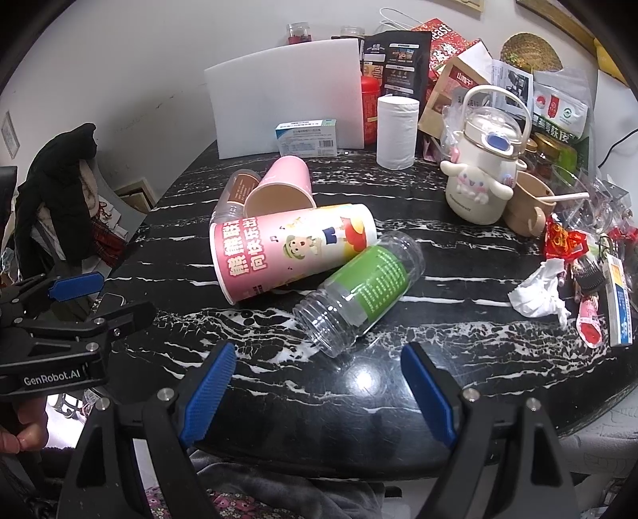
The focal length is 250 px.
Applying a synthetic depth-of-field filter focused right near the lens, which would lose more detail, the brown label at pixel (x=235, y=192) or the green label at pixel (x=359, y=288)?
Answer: the brown label
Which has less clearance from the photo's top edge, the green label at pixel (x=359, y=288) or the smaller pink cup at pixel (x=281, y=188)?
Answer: the smaller pink cup
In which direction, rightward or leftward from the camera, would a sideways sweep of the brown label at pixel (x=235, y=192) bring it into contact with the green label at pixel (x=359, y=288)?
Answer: rightward
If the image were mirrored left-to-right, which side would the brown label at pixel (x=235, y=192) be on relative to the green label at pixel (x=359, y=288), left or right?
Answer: right
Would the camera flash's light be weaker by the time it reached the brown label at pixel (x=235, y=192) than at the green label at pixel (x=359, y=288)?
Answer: yes
